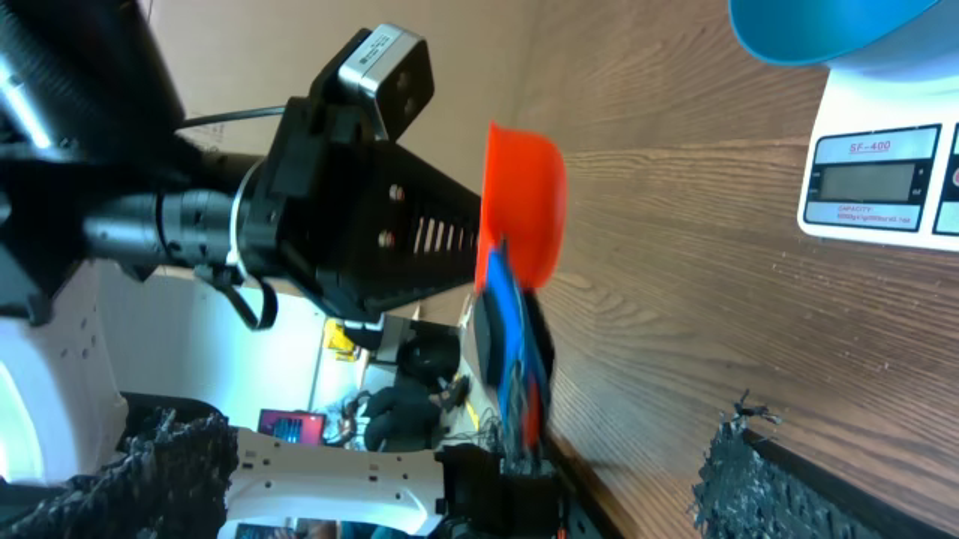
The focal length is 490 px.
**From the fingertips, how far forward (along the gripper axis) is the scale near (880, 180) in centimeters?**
Approx. 19.7 centimeters

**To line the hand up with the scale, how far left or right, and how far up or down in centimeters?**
22.7 centimeters right and 0.3 centimeters up

